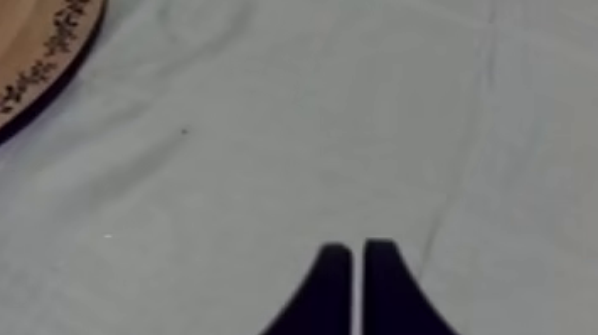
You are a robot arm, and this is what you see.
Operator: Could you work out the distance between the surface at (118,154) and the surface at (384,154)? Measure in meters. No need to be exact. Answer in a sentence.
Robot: distance from the surface at (118,154) to the surface at (384,154) is roughly 0.14 meters
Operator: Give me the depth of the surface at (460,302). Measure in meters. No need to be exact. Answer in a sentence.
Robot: The surface at (460,302) has a depth from the camera of 0.29 meters.
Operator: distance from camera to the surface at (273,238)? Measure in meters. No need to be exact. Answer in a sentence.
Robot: Measured from the camera, the surface at (273,238) is 0.30 meters away.
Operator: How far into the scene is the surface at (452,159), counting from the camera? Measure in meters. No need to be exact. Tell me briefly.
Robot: The depth of the surface at (452,159) is 0.35 meters.
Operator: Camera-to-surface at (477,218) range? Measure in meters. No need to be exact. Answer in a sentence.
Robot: In camera coordinates, the surface at (477,218) has a depth of 0.32 meters.
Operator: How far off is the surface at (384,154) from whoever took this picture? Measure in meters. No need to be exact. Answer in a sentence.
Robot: Relative to the camera, the surface at (384,154) sits at a depth of 0.34 meters.
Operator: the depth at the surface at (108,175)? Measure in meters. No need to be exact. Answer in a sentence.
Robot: In this image, the depth of the surface at (108,175) is roughly 0.31 meters.
